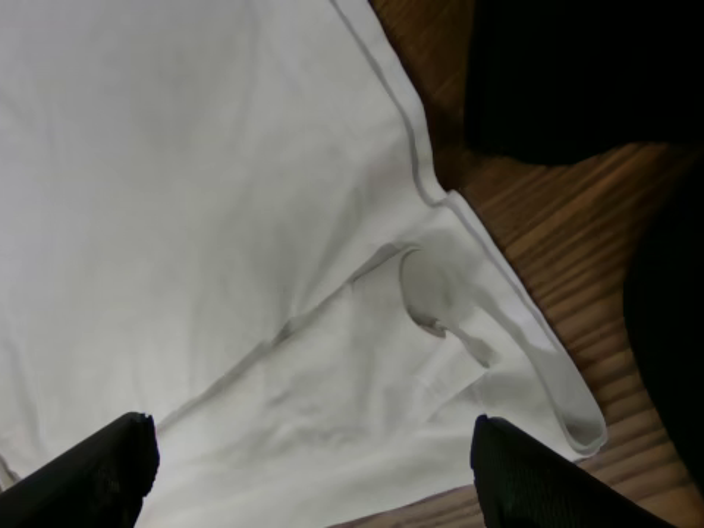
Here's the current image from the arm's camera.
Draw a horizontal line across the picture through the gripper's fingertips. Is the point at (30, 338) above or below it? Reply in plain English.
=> In the picture, the point at (30, 338) is above the gripper's fingertips.
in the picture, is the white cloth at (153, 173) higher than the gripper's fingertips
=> Yes.
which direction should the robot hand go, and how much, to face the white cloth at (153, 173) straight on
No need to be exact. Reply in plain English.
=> Move 3 in to the left and 1 in up.
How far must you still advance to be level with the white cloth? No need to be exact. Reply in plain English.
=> Roughly 6 in.
